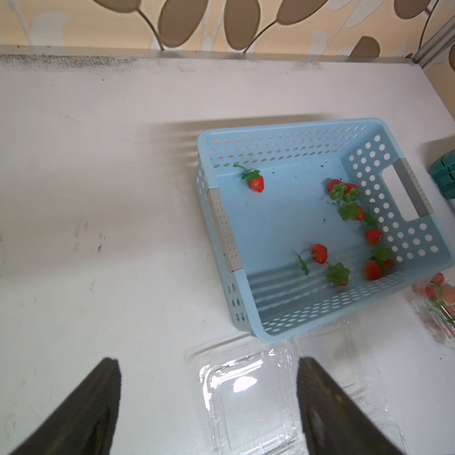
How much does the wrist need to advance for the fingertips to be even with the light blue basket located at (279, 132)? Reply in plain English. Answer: Looking down the gripper's axis, the fingertips are behind the light blue basket located at (279, 132) by 273 millimeters.
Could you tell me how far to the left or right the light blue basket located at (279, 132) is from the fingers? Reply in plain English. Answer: Relative to the jaws, the side-to-side position of the light blue basket located at (279, 132) is 88 millimeters right.
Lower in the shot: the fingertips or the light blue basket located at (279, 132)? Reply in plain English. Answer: In the shot, the fingertips appear lower than the light blue basket located at (279, 132).
